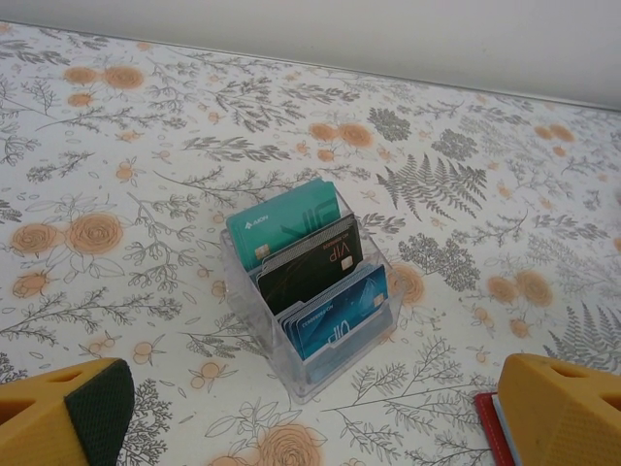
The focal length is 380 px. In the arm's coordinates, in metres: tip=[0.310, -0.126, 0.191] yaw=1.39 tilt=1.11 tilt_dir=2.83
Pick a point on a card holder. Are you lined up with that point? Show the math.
Card holder: at (305, 378)
Going straight down, the gripper lands at: (241, 463)
Gap right in the image ≈ 0.033 m
Gap up in the image ≈ 0.046 m
Image right, in the arm's axes = (cos(yaw), sin(yaw)) = (cos(1.39), sin(1.39)) = (0.180, 0.984)
Image up, in the arm's axes = (-sin(yaw), cos(yaw)) = (-0.984, 0.180)
Move = gap right × image right + gap up × image up = 0.033 × (0.180, 0.984) + 0.046 × (-0.984, 0.180) = (-0.039, 0.041) m
Target = tip + move = (0.310, -0.126) + (-0.039, 0.041) = (0.271, -0.085) m
Distance to move = √((-0.039)² + 0.041²) = 0.057 m
Lined up (within 0.02 m)? 0.057 ≥ 0.02, so no
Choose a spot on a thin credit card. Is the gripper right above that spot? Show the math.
Thin credit card: at (281, 220)
Going straight down, the gripper lands at: (241, 463)
Gap right in the image ≈ 0.008 m
Gap up in the image ≈ 0.143 m
Image right, in the arm's axes = (cos(yaw), sin(yaw)) = (cos(1.39), sin(1.39)) = (0.180, 0.984)
Image up, in the arm's axes = (-sin(yaw), cos(yaw)) = (-0.984, 0.180)
Move = gap right × image right + gap up × image up = 0.008 × (0.180, 0.984) + 0.143 × (-0.984, 0.180) = (-0.139, 0.034) m
Target = tip + move = (0.310, -0.126) + (-0.139, 0.034) = (0.171, -0.092) m
Distance to move = √((-0.139)² + 0.034²) = 0.143 m
Lined up (within 0.02 m)? 0.143 ≥ 0.02, so no
